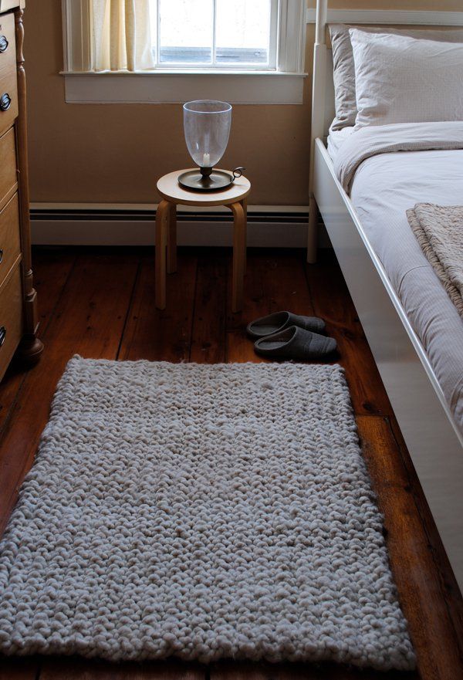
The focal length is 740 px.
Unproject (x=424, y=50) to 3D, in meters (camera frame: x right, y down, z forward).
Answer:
(0.65, -0.97, 2.47)

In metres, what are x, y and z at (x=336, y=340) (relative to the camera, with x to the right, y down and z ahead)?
(0.33, 0.00, 2.36)

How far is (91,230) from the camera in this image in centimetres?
298

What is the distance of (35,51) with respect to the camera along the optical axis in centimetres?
274

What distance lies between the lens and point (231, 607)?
1385 mm

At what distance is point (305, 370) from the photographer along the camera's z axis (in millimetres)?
2172

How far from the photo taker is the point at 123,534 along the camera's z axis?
1.56 meters

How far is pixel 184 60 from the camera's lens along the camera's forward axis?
2840 mm

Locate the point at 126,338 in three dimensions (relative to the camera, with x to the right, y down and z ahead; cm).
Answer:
(-33, 0, 236)

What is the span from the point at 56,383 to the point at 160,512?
2.08 feet

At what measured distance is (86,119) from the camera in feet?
9.32

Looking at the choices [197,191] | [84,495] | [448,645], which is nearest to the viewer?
[448,645]

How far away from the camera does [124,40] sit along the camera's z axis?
2736 mm

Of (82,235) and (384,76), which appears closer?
(384,76)

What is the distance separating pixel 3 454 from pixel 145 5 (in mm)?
1738

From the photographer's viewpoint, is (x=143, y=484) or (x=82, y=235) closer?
(x=143, y=484)

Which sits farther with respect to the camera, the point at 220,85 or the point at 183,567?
the point at 220,85

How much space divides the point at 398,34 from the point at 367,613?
6.71 feet

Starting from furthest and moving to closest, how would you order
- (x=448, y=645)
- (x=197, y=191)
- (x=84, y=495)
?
(x=197, y=191)
(x=84, y=495)
(x=448, y=645)

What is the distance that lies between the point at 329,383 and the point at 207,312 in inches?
23.8

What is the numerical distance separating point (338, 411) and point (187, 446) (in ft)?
1.38

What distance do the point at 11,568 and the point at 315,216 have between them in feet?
6.19

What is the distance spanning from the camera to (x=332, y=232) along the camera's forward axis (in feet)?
7.83
